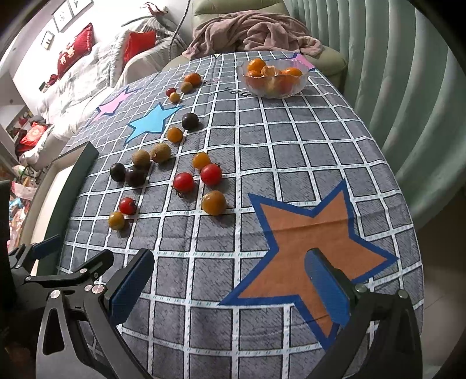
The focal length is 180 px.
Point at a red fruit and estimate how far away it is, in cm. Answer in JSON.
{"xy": [211, 174], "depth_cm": 17.6}
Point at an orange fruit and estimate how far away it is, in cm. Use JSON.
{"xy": [256, 65], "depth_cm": 25.3}
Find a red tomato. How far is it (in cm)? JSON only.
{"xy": [128, 207], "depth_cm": 17.8}
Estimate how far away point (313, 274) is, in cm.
9.3
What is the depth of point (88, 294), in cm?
5.5
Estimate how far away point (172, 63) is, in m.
0.72
